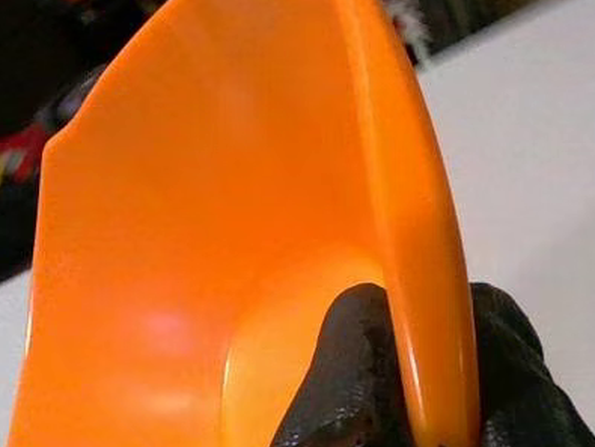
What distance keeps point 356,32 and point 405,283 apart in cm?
3.3

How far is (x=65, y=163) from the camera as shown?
194 millimetres

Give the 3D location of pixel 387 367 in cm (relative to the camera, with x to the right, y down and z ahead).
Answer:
(1.0, 1.6, 6.5)

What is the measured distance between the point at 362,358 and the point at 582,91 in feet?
1.345

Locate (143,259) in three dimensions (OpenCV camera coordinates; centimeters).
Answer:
(-4.8, 1.2, 20.1)

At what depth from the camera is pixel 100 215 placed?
0.201 metres

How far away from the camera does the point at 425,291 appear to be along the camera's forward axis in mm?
63

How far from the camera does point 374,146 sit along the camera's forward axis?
0.227ft

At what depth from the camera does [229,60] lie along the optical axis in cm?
14.4

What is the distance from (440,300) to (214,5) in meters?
0.093

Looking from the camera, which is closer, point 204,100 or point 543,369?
point 543,369

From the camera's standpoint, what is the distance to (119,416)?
7.76 inches

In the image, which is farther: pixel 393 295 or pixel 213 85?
pixel 213 85

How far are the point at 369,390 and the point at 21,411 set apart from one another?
17.2cm

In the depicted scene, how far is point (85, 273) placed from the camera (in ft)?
0.672

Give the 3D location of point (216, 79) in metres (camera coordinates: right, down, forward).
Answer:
(-0.019, -0.034, 0.151)

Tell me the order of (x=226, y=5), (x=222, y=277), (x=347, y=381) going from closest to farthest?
1. (x=347, y=381)
2. (x=226, y=5)
3. (x=222, y=277)

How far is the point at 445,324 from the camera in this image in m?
0.062

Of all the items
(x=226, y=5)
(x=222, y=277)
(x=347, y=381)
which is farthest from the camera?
(x=222, y=277)

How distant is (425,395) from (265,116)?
102 mm

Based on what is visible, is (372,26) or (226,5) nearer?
(372,26)

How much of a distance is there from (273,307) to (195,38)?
0.251 ft

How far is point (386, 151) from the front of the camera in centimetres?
6.8
